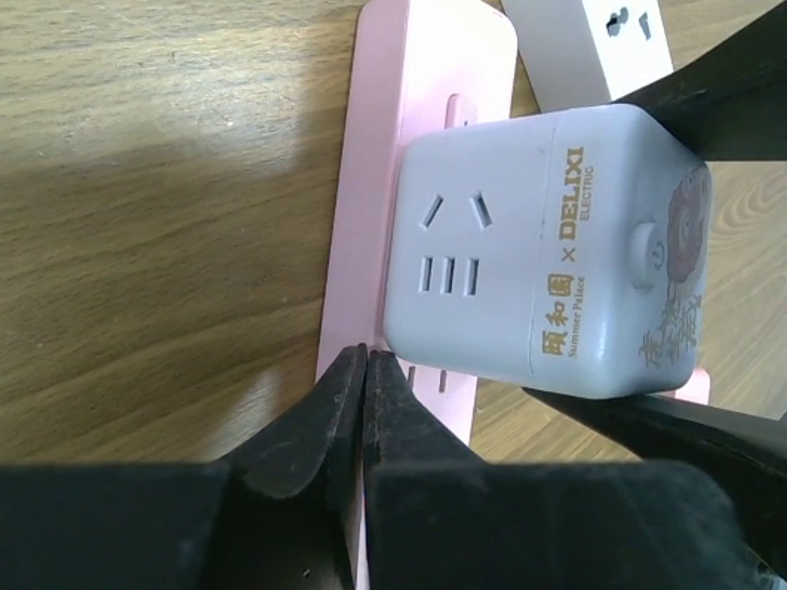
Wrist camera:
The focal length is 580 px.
**Should a person facing the camera turn left to look at the plug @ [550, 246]?**
yes

**If this photo were printed and then turned round through a half circle, which side would the plug be on, left or right?**
left

